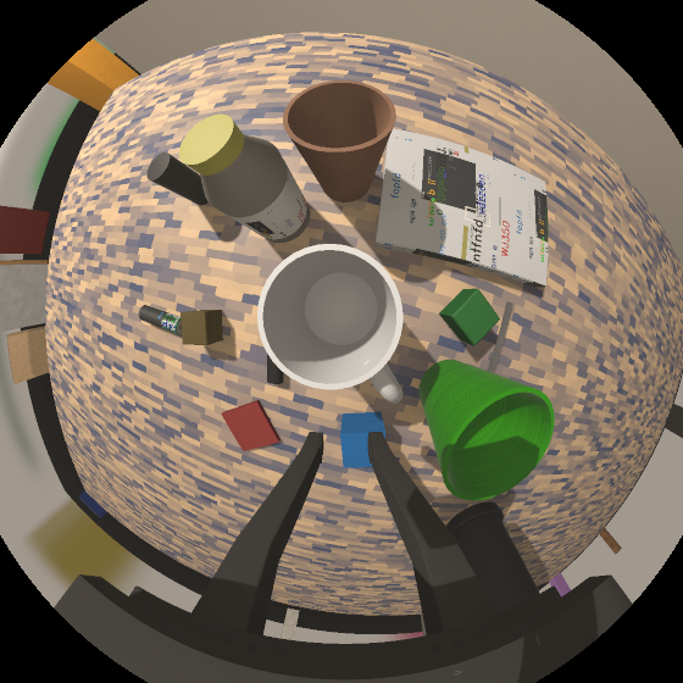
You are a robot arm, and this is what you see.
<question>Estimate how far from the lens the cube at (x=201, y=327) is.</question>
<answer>Roughly 19.3 cm</answer>
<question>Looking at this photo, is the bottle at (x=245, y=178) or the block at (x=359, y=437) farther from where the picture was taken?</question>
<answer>The block</answer>
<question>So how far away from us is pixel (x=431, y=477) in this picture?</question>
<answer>Roughly 24.1 cm</answer>
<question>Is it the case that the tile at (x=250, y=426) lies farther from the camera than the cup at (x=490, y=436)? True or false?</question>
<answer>True</answer>
